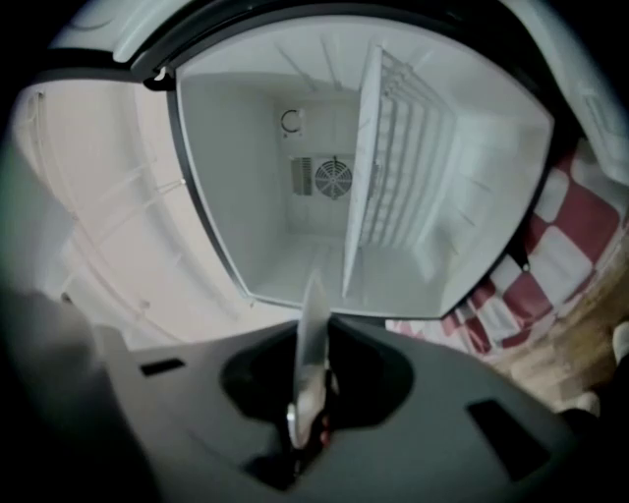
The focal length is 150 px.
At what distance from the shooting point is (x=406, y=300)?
0.898 feet

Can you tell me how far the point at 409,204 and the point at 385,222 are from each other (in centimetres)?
7.3

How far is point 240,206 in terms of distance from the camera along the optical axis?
22.0 centimetres

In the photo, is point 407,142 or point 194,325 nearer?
point 407,142

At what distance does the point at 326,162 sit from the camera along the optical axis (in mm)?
284

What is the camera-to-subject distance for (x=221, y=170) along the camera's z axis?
16.5 cm

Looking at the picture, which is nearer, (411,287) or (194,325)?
(411,287)

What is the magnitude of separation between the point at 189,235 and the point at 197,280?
3.099 feet

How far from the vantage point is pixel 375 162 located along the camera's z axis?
0.274 metres

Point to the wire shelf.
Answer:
(403, 148)

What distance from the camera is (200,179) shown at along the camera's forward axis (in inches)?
5.44

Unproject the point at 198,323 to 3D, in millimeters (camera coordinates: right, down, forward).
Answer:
(-2562, 1624, 2452)

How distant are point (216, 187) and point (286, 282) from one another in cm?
22.3

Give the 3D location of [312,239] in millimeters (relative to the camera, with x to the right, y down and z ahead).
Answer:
(-14, -26, 412)

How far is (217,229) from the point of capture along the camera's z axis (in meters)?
0.181

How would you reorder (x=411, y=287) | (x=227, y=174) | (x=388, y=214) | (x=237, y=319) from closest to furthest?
(x=227, y=174), (x=411, y=287), (x=388, y=214), (x=237, y=319)

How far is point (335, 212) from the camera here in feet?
1.192

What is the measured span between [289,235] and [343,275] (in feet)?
0.655
